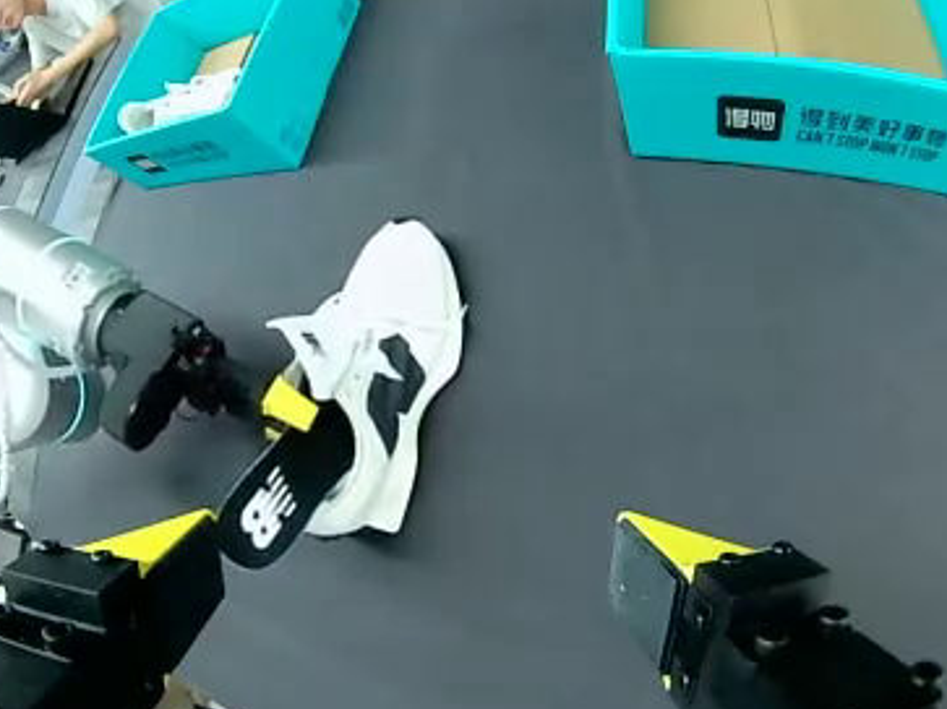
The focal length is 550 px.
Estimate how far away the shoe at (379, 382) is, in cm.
50.1
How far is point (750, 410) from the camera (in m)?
0.365
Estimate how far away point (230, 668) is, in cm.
50.1
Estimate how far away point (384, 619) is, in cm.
44.7
